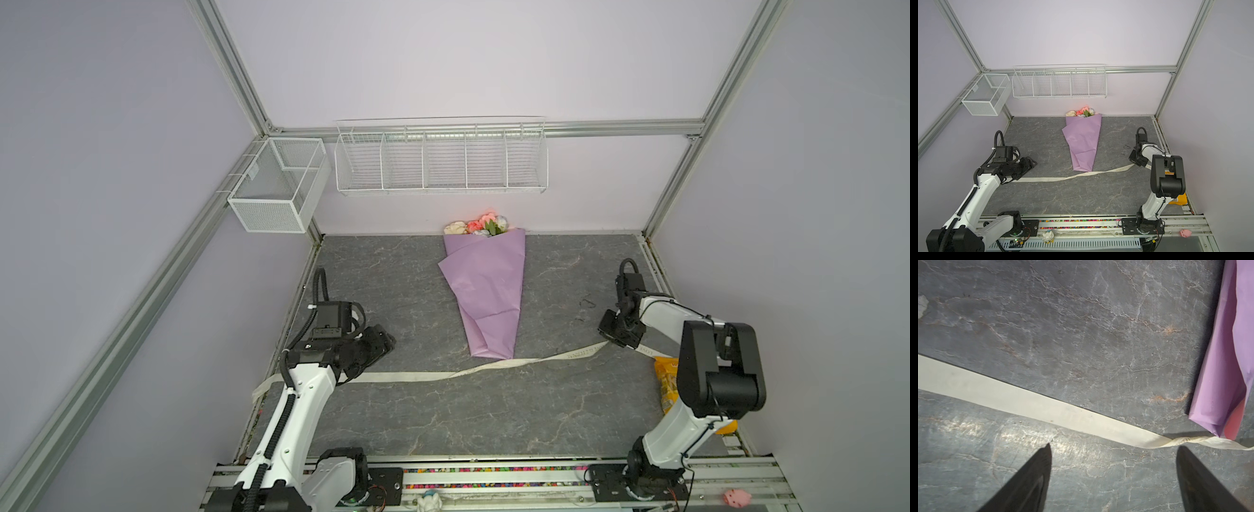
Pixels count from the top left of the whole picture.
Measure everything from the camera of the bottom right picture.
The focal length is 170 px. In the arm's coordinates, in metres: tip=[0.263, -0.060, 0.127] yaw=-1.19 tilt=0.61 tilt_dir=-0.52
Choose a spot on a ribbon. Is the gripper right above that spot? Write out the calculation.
Ribbon: at (996, 391)
Going straight down, the gripper lands at: (1059, 399)
Error right in the picture ≈ -0.060 m
Error up in the picture ≈ 0.017 m
Picture right, in the arm's axes = (cos(yaw), sin(yaw)) = (cos(-1.19), sin(-1.19)) = (0.372, -0.928)
Picture up, in the arm's axes = (-sin(yaw), cos(yaw)) = (0.928, 0.372)
Move = error right * picture right + error up * picture up = -0.060 * (0.372, -0.928) + 0.017 * (0.928, 0.372) = (-0.007, 0.062) m
New position = tip + move = (0.263, -0.060) + (-0.007, 0.062) = (0.256, 0.002) m
Length of the move = sqrt((-0.007)^2 + 0.062^2) = 0.062 m
Lined up (within 0.02 m)? 0.062 >= 0.02, so no
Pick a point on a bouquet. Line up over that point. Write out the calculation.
Bouquet: at (1244, 316)
Going straight down, the gripper lands at: (1059, 399)
Error right in the picture ≈ 0.278 m
Error up in the picture ≈ 0.097 m
Picture right, in the arm's axes = (cos(yaw), sin(yaw)) = (cos(-1.19), sin(-1.19)) = (0.372, -0.928)
Picture up, in the arm's axes = (-sin(yaw), cos(yaw)) = (0.928, 0.372)
Move = error right * picture right + error up * picture up = 0.278 * (0.372, -0.928) + 0.097 * (0.928, 0.372) = (0.193, -0.222) m
New position = tip + move = (0.263, -0.060) + (0.193, -0.222) = (0.456, -0.282) m
Length of the move = sqrt(0.193^2 + (-0.222)^2) = 0.294 m
Lined up already (within 0.02 m)? 0.294 >= 0.02, so no
